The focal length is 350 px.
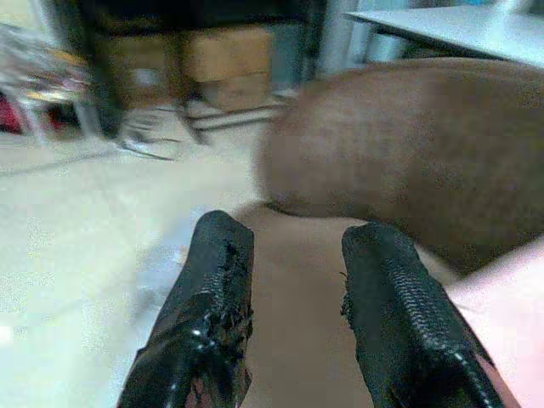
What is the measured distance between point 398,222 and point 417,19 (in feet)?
2.13

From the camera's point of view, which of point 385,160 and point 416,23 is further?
point 416,23

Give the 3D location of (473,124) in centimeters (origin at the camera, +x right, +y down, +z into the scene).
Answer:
(37.3, -14.2, 64.1)

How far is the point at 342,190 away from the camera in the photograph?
772 millimetres

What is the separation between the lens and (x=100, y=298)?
40.01 inches

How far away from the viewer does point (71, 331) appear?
3.081 feet

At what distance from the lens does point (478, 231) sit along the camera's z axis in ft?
2.10

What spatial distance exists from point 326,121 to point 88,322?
32.87 inches

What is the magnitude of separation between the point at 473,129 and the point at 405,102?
0.453 ft

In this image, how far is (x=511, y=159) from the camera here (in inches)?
23.65

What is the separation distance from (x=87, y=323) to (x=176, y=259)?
458mm

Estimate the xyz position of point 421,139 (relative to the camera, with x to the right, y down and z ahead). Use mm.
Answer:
(296, -123, 692)

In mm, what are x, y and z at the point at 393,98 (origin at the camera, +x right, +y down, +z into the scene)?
(247, -210, 704)

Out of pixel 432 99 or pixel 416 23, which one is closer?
pixel 432 99

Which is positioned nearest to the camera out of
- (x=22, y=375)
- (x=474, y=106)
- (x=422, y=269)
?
(x=422, y=269)

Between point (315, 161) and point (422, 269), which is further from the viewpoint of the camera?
point (315, 161)

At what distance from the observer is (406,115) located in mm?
700

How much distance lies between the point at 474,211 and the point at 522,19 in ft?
2.88

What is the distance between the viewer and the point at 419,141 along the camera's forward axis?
694 millimetres

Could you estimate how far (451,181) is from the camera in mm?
665

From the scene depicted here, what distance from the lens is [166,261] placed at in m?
0.71

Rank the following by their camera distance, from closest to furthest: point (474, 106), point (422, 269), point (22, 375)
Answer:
1. point (422, 269)
2. point (474, 106)
3. point (22, 375)

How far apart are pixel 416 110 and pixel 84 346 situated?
3.257ft
